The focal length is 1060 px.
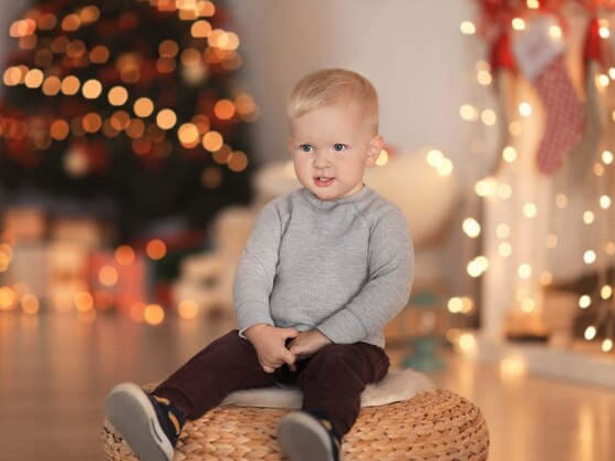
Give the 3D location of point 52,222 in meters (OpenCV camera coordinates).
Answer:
(-1.33, -0.04, 5.54)

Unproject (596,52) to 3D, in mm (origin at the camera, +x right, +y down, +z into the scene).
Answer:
(831, -512, 3071)

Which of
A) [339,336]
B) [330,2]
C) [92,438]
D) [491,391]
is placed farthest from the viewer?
[330,2]

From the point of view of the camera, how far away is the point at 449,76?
394 centimetres

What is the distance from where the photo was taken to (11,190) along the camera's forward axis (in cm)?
543

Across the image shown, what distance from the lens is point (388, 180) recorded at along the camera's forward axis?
11.9 ft

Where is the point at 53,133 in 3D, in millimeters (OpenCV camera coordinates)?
(-1227, -470, 5127)

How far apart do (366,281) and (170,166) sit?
11.4 ft

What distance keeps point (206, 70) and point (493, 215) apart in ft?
6.51

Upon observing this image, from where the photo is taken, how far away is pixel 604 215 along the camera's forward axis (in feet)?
10.4

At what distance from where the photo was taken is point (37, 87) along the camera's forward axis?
17.0ft

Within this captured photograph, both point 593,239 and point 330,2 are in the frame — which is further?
point 330,2

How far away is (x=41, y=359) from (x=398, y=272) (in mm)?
2097

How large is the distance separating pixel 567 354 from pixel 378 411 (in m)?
1.77

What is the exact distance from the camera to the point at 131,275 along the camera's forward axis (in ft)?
16.4

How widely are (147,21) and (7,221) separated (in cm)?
127

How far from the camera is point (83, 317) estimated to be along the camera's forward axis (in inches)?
184

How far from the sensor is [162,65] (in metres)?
5.07

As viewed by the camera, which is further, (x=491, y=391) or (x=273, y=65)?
(x=273, y=65)

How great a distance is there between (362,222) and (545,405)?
1.33 meters

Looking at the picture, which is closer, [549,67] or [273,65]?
[549,67]

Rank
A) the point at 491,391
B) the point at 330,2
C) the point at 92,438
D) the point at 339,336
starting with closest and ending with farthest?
the point at 339,336 < the point at 92,438 < the point at 491,391 < the point at 330,2

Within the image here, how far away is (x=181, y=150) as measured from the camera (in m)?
5.03
